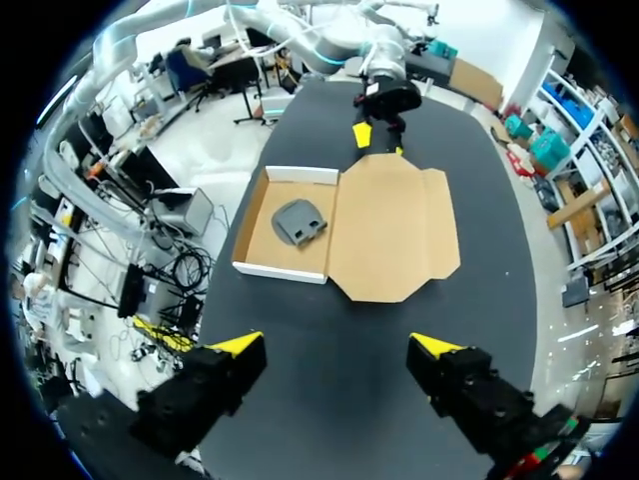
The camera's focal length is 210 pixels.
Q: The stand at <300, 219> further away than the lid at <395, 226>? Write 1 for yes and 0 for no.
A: 1
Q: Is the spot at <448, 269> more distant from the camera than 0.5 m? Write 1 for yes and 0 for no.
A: 0
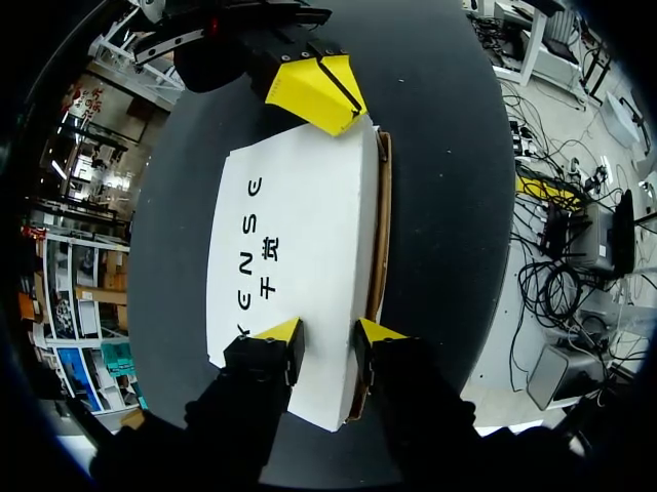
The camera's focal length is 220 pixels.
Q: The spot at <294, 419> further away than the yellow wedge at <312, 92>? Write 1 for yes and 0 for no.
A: 1
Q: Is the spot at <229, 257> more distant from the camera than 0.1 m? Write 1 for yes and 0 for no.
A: 1
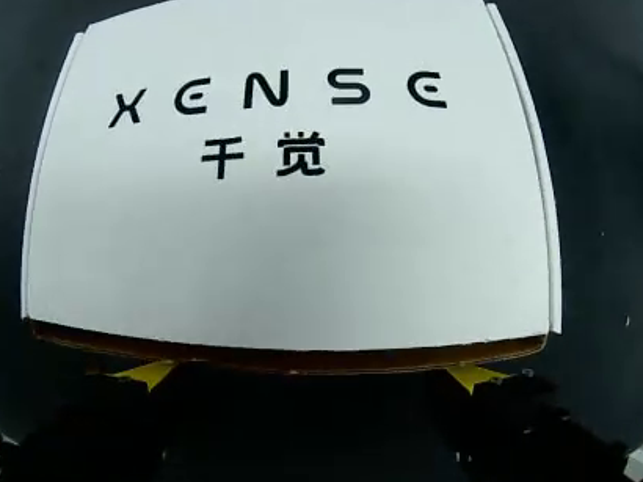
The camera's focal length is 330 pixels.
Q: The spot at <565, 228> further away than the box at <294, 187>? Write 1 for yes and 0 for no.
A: 1
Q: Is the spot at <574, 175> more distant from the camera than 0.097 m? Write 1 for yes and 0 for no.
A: 1
